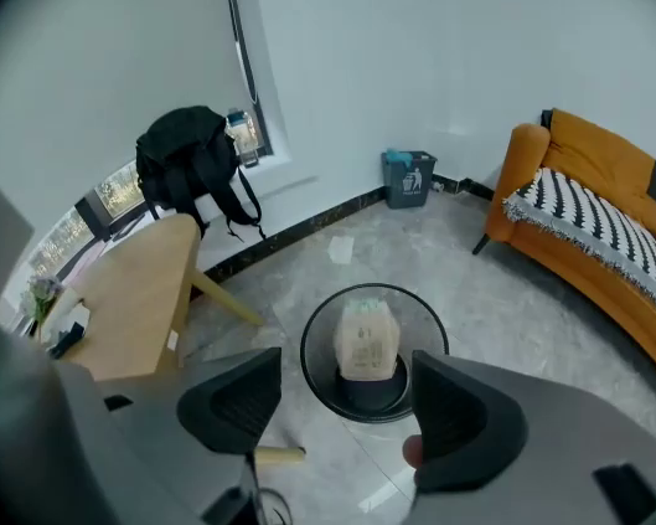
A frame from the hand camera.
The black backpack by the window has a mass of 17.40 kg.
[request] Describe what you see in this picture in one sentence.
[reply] My open gripper is above a round glass-topped table with a pale, semi-transparent item at its centre, in a room with an orange sofa, a small bin, a wooden table and a black backpack by the window.
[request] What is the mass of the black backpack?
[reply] The black backpack has a mass of 17.40 kg.
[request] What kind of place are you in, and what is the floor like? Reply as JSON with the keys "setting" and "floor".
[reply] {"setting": "indoor room like a living room or lounge", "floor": "shiny grey tiles"}
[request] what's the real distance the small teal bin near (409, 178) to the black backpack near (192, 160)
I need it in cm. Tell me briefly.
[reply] About 94.2 centimetres, straight-line.
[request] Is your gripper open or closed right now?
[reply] My gripper is open.
